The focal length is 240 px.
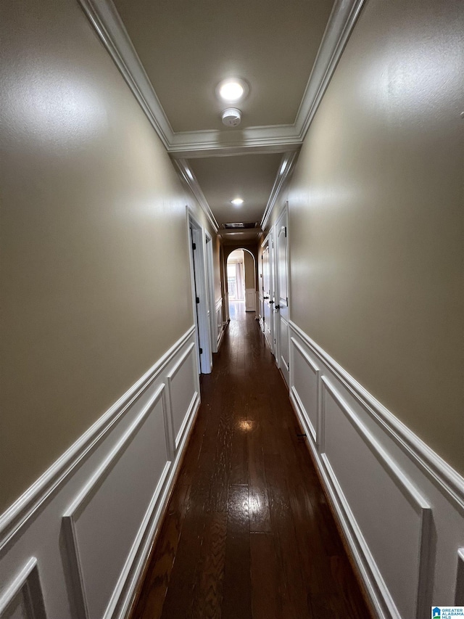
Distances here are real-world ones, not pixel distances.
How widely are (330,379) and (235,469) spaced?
95cm

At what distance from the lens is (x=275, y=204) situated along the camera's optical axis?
11.0ft

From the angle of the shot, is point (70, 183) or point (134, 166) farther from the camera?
point (134, 166)

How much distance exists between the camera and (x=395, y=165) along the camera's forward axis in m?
0.74

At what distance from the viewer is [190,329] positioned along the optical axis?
7.59 ft

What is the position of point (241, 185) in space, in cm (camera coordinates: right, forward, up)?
(11, 291, 148)

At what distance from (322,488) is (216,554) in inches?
28.7

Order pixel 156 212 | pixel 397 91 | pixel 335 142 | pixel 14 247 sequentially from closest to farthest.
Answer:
pixel 14 247
pixel 397 91
pixel 335 142
pixel 156 212

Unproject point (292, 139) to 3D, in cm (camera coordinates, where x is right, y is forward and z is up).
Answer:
(45, 179, 125)

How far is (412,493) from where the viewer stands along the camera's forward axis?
0.71 meters

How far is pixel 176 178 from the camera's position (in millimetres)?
2074

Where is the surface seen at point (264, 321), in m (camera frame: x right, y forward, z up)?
(0.76, 5.73, -0.27)

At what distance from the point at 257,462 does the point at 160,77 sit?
246cm

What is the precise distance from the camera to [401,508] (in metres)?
0.78

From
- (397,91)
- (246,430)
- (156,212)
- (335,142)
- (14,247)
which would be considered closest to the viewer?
(14,247)

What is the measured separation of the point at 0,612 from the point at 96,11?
5.82ft

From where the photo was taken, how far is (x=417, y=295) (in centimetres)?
68

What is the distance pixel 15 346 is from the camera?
22.2 inches

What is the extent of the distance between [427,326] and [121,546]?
1.35 metres

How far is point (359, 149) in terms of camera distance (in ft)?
3.14

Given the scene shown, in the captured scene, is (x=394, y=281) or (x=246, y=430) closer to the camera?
(x=394, y=281)

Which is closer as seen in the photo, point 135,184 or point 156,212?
point 135,184

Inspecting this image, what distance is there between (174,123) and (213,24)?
0.73m
